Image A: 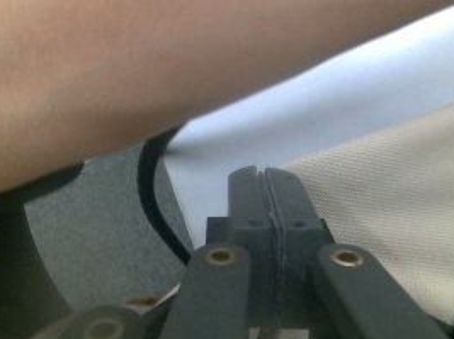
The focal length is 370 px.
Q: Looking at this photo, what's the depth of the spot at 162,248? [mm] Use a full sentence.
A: The camera sees the spot at 162,248 at a depth of 1048 mm.
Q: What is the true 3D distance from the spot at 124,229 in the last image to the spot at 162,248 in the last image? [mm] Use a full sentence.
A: The direct distance between the spot at 124,229 in the last image and the spot at 162,248 in the last image works out to 143 mm.
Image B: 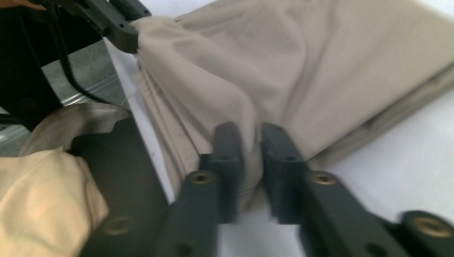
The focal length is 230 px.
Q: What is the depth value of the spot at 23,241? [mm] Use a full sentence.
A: In this image, the depth of the spot at 23,241 is roughly 181 mm.
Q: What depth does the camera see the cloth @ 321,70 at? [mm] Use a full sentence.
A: Looking through the camera, the cloth @ 321,70 is about 155 mm away.
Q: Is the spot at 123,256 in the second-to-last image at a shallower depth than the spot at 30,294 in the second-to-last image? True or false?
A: False.
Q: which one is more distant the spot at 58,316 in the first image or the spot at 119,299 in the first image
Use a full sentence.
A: Measured from the camera, the farther of the spot at 58,316 in the first image and the spot at 119,299 in the first image is the spot at 119,299 in the first image.
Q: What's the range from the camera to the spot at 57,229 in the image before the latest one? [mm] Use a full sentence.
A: By my estimate, the spot at 57,229 in the image before the latest one is 1147 mm from the camera.
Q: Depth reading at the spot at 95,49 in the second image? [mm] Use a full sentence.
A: Looking through the camera, the spot at 95,49 in the second image is about 1561 mm away.
